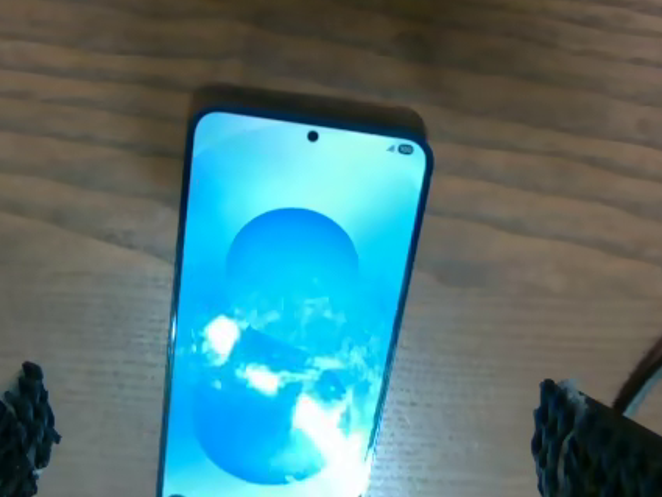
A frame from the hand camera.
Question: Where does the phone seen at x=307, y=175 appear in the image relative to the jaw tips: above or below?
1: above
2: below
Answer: 1

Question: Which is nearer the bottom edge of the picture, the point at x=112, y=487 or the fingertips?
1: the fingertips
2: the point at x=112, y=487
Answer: 2

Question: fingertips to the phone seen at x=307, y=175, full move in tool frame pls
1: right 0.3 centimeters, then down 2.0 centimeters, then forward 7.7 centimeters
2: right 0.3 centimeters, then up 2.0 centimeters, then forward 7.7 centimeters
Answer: 2

